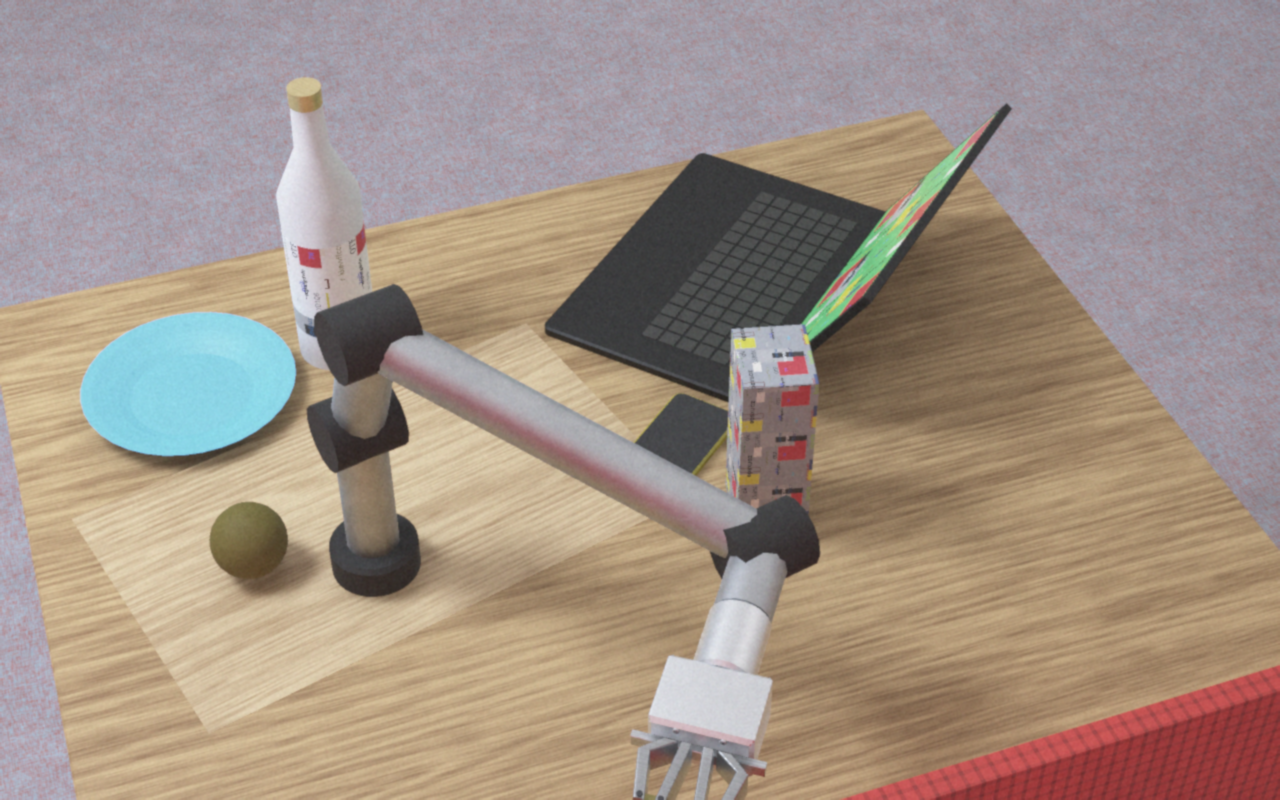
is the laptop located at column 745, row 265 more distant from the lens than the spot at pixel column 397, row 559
Yes
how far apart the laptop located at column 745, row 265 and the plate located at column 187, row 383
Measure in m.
Around 0.6 meters
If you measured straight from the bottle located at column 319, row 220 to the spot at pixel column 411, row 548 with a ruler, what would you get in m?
Around 0.3 meters
